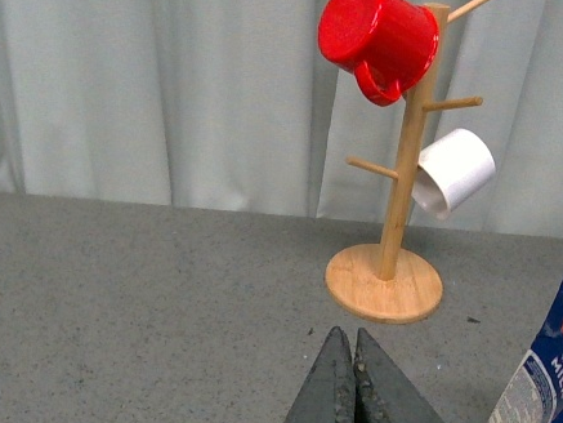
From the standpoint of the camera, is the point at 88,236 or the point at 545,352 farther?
the point at 88,236

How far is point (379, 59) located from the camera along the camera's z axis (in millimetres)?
395

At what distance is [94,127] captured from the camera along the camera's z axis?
66.0cm

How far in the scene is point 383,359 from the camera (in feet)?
0.284

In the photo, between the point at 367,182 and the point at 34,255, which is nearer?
the point at 34,255

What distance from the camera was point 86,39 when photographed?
0.607 meters

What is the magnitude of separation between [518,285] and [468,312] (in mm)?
92

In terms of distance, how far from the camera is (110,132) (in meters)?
0.663

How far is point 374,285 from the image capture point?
1.814 ft

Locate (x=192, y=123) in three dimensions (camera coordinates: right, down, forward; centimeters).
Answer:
(-11.1, -11.0, 66.0)

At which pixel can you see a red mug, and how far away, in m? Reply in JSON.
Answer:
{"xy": [379, 34], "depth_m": 0.380}

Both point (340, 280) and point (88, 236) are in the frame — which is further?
point (88, 236)

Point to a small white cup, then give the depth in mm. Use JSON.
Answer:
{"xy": [454, 170], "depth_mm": 491}

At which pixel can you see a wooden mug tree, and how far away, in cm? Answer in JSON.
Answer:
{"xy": [393, 206], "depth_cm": 51.5}

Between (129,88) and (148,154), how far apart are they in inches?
3.36

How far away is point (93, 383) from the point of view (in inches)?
17.01

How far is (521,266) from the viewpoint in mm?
623

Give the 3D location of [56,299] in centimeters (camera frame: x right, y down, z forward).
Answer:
(-23.0, 9.1, 52.4)

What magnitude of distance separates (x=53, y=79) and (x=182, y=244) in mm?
253

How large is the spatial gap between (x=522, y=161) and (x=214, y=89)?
394 millimetres
